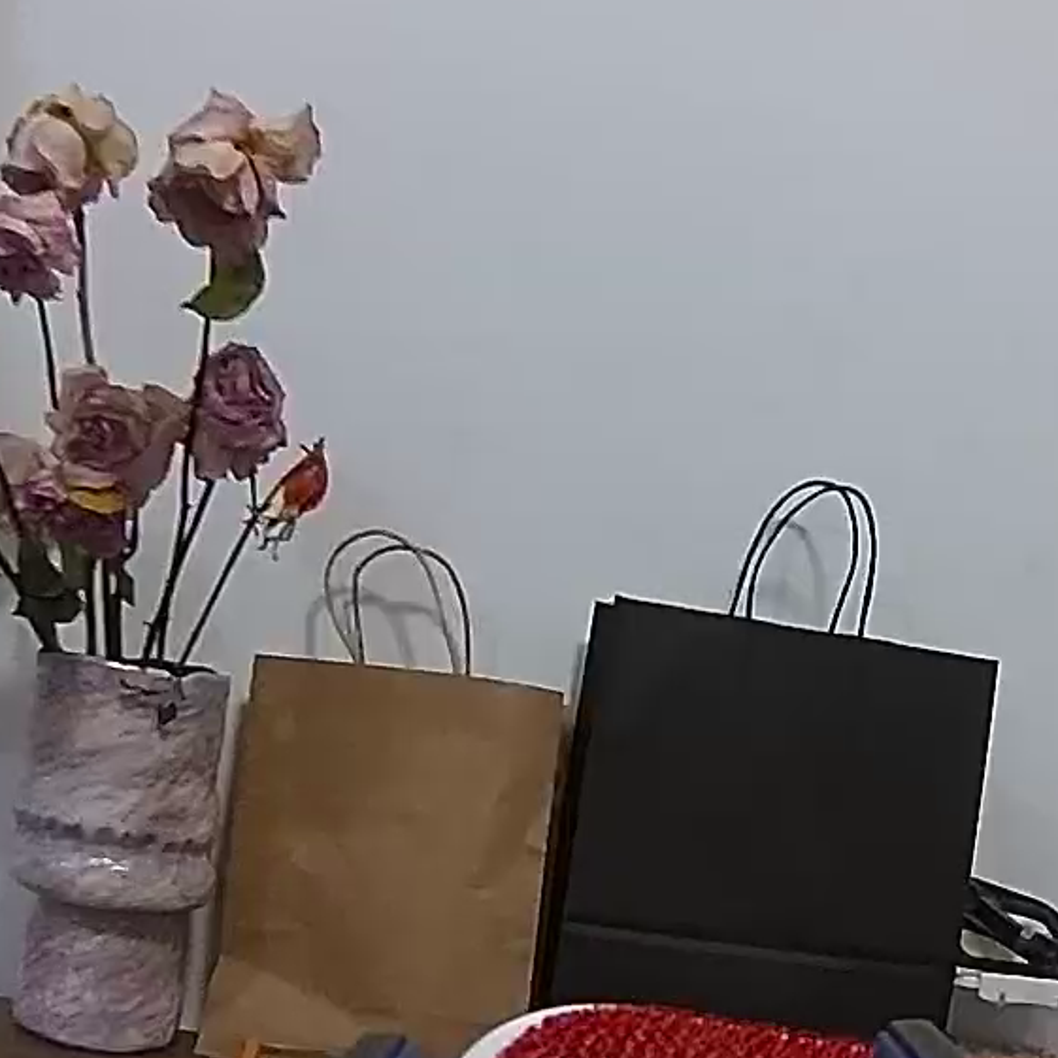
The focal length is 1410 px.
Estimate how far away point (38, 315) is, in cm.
88.7
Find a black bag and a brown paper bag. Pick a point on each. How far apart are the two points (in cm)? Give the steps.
Black bag: pixel (760, 849), depth ≈ 86.6 cm
Brown paper bag: pixel (383, 866), depth ≈ 87.7 cm
Offset across the image ≈ 23.7 cm
Depth offset = 87.7 - 86.6 = 1.1 cm
Distance = √(offset across the image² + depth offset²) = √(23.7² + 1.1²) = 23.7 cm
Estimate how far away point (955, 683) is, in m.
0.882
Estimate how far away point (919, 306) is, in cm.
98.6
